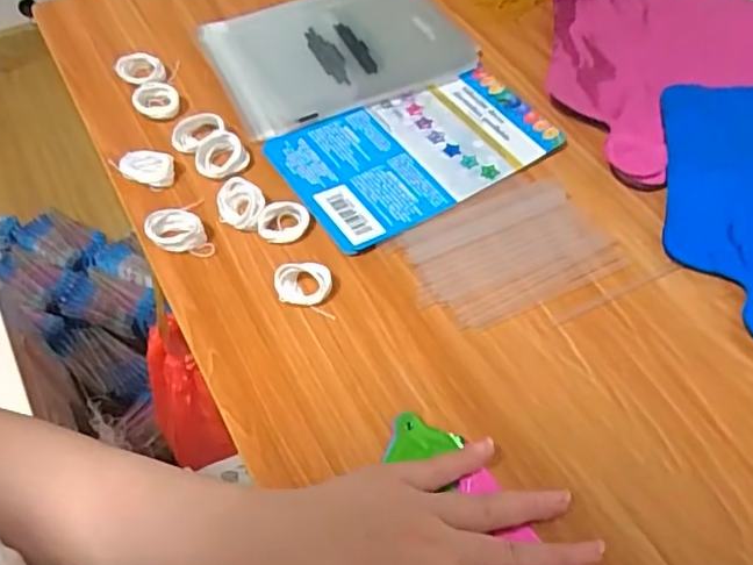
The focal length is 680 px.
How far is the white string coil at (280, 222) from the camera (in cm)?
43.4
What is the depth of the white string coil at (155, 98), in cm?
49.8
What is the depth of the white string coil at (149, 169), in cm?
46.0
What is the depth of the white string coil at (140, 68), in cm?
51.6
